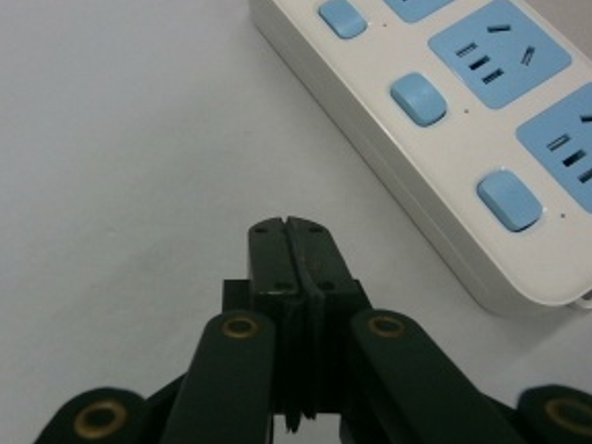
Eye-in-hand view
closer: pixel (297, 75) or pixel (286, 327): pixel (286, 327)
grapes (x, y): not in this picture
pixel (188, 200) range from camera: 6.7 inches
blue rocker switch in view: yes
